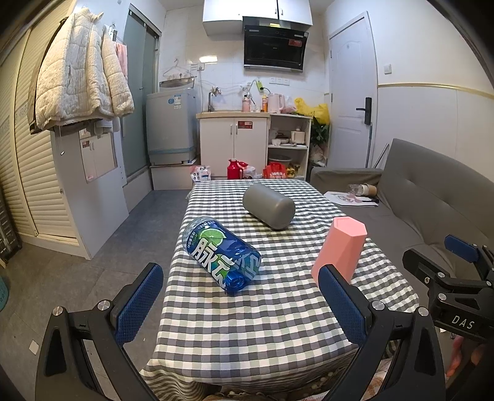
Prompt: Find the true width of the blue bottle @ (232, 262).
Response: Roughly 0.060 m

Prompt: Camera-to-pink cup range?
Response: Roughly 0.208 m

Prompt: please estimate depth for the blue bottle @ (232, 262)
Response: Roughly 0.215 m

